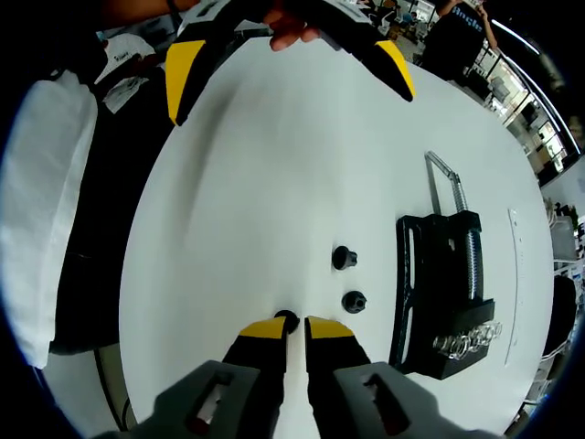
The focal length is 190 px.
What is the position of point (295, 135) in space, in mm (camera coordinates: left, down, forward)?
(0, -96, 191)

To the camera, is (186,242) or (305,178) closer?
(186,242)

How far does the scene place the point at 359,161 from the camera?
18.5cm

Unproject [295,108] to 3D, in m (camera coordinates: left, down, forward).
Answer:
(0.000, -0.145, 0.206)

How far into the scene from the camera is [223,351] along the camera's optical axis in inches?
4.93

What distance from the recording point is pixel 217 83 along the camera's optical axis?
0.742 feet

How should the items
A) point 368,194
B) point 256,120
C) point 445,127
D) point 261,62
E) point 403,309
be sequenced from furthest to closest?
point 261,62 > point 445,127 > point 256,120 > point 368,194 > point 403,309

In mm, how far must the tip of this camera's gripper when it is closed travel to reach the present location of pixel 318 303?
22

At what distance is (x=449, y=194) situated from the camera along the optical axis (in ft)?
0.60

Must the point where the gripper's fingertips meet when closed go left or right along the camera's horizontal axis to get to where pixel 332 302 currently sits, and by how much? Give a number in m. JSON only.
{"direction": "right", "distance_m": 0.025}

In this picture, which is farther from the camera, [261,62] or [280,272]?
[261,62]

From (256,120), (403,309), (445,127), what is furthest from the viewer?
(445,127)

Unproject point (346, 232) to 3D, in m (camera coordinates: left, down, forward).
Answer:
(-0.044, 0.006, 0.161)

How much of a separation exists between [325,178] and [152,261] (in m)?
0.18

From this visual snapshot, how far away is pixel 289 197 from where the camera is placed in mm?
168

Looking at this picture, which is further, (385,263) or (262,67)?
(262,67)

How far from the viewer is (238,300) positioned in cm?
14.0

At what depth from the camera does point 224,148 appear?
18.3 cm

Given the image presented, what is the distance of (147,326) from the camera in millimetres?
124

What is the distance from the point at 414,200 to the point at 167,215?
0.25 m

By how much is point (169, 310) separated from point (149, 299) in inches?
1.03

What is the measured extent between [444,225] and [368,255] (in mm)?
85

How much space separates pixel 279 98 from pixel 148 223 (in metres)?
0.22

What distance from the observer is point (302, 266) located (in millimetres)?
151

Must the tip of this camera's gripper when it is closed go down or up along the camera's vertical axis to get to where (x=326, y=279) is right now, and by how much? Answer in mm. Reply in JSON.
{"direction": "up", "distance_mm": 19}

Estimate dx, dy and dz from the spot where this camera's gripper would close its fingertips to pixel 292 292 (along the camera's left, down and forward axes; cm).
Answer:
(0.7, -1.1, 1.9)

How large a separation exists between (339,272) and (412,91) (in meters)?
0.15
